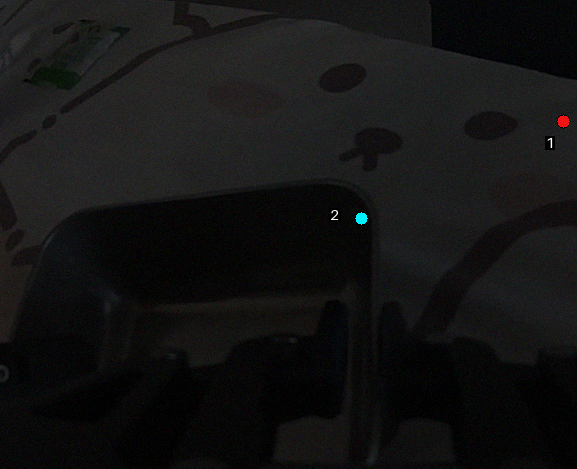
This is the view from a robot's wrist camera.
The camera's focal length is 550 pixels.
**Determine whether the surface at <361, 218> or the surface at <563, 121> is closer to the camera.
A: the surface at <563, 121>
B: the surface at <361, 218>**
B

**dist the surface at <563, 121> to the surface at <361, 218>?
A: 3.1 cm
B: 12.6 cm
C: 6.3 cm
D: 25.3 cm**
B

